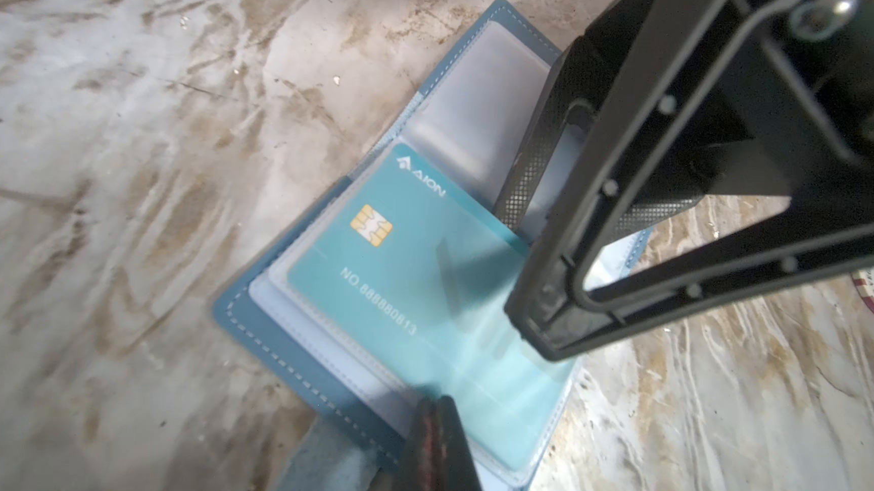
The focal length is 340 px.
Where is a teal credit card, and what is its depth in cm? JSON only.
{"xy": [408, 270], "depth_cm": 10.3}
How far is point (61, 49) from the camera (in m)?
0.115
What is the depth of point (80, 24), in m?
0.119
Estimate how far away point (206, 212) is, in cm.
10.9
